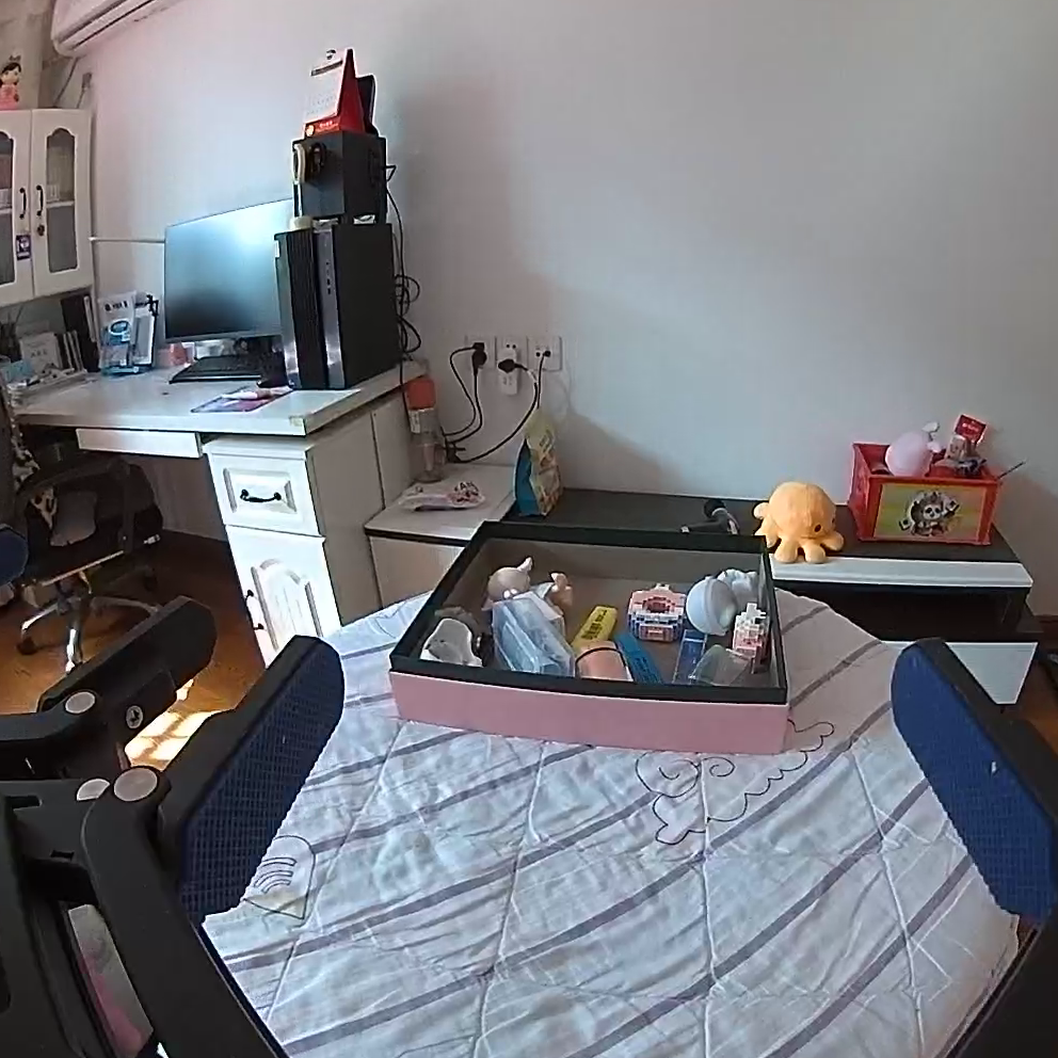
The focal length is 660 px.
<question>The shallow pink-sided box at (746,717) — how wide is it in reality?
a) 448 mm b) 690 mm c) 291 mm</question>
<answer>c</answer>
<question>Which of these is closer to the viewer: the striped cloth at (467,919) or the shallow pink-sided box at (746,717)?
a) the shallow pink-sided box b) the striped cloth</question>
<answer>b</answer>
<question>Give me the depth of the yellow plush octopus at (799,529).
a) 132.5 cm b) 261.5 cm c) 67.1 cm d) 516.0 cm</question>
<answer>a</answer>
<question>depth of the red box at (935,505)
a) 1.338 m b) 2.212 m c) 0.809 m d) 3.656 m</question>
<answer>a</answer>
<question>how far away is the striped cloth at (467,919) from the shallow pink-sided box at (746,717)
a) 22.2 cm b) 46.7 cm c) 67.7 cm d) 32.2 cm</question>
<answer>a</answer>
